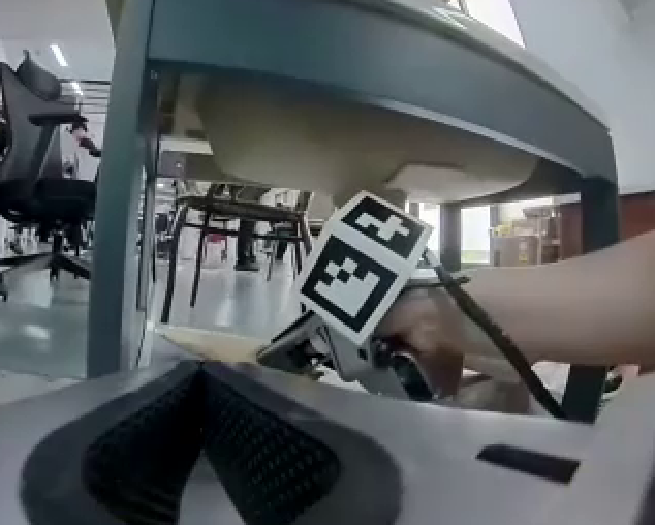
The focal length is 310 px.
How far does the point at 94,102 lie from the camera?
15.126ft

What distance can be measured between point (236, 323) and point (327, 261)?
0.880 meters

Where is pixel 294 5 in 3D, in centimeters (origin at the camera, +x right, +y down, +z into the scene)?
(-0.8, -16.9, 17.2)

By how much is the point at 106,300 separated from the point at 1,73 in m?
1.460

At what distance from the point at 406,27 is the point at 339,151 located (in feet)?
0.436

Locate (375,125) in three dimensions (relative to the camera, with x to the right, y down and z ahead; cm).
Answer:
(4.6, -11.4, 26.5)

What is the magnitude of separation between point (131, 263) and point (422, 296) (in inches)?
7.50

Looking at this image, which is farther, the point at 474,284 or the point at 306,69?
the point at 474,284

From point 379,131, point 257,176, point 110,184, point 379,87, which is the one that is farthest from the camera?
point 257,176

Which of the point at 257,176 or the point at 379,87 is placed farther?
the point at 257,176

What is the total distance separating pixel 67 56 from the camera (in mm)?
4222

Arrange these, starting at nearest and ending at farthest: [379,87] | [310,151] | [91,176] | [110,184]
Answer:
[110,184] → [379,87] → [310,151] → [91,176]

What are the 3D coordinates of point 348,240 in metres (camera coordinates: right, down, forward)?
(0.014, -0.014, 0.219)

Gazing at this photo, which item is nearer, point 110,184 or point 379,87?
point 110,184

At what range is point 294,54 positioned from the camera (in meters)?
0.174

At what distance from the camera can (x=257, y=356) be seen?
1.011 feet

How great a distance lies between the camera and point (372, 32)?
0.203m

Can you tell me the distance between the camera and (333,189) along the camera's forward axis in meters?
0.437

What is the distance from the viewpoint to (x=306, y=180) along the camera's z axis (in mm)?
404

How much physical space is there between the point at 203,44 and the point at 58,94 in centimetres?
171.1

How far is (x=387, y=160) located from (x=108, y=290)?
0.986ft

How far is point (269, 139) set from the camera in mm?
285

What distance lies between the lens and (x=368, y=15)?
201 millimetres
